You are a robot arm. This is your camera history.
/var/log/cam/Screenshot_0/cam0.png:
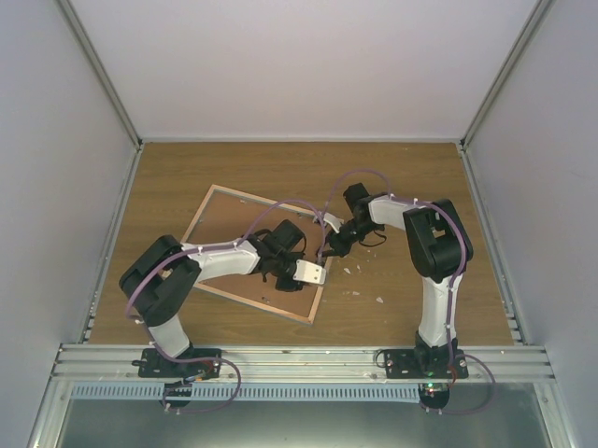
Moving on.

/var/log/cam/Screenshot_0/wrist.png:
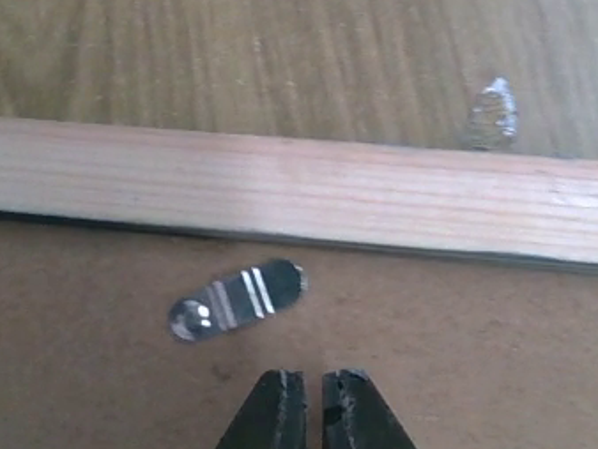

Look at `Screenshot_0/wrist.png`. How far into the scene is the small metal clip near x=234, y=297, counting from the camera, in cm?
Roughly 11.0 centimeters
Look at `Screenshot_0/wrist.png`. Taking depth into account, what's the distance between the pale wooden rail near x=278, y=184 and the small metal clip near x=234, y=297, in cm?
Roughly 2.1 centimeters
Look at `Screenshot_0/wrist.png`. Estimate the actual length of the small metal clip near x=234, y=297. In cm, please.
Roughly 2.3 centimeters
